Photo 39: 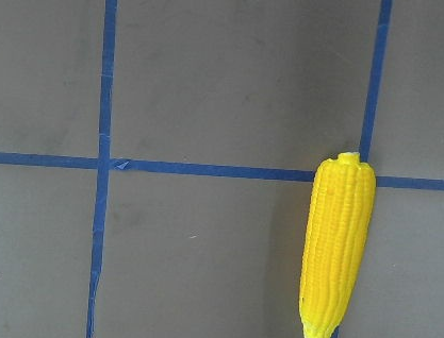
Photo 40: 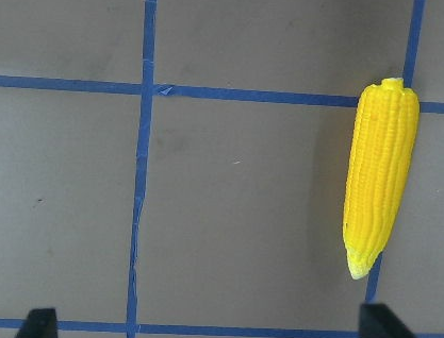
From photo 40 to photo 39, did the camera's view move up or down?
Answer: up
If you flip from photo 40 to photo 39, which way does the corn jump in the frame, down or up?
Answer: down
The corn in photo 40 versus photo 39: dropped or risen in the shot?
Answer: risen
